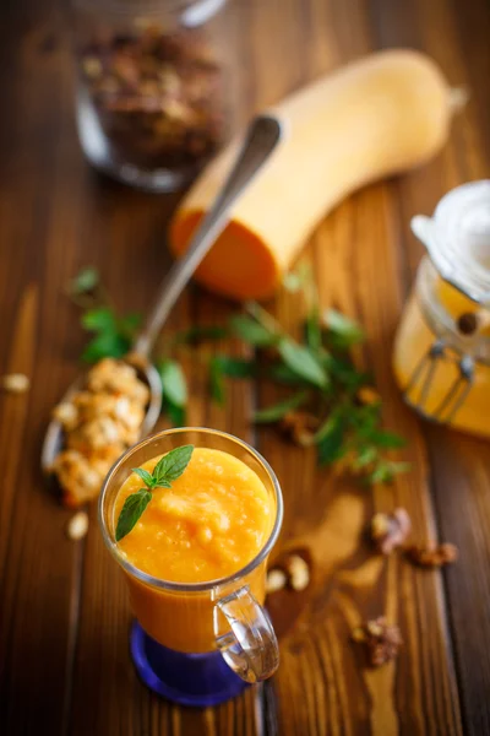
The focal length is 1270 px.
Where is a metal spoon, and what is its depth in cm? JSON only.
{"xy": [180, 277], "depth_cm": 59.3}
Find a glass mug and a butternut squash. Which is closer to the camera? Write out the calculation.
Glass mug: pixel (197, 612), depth ≈ 46.8 cm
Butternut squash: pixel (317, 166), depth ≈ 62.8 cm
Comparison: 46.8 < 62.8
Answer: glass mug
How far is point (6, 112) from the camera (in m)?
0.697
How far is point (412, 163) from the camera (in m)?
0.666
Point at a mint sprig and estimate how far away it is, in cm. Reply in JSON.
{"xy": [151, 483], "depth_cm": 46.1}
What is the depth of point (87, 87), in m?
0.640
